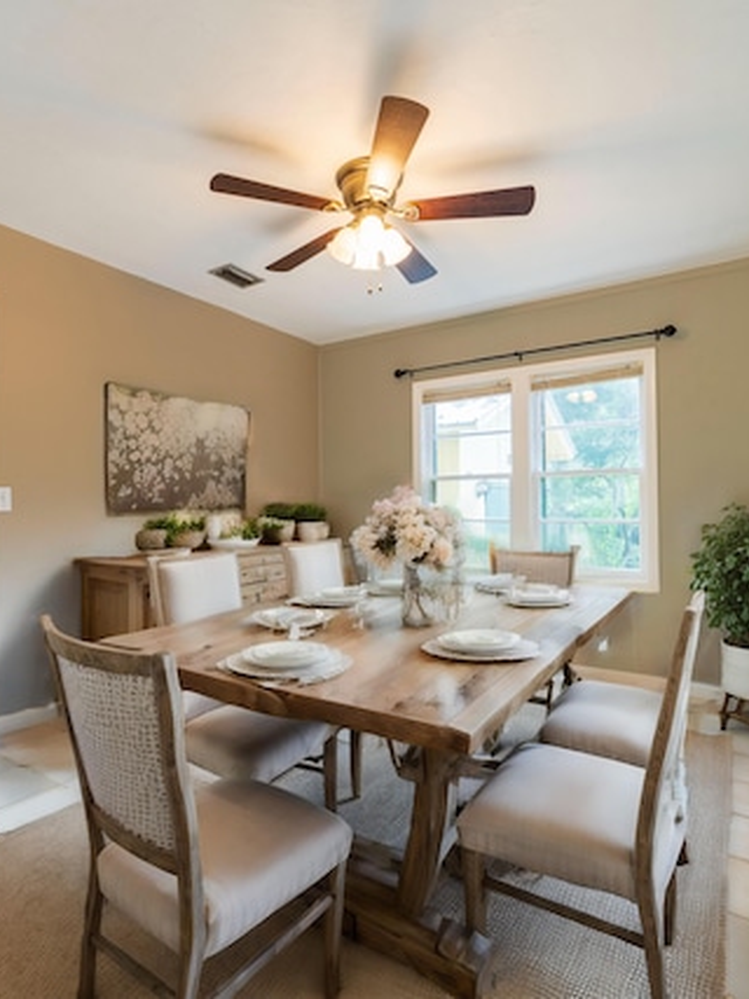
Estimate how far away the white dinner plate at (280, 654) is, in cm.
152.5
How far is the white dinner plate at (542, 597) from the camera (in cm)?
240.7
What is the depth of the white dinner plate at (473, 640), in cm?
169.1
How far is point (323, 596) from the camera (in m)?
2.449
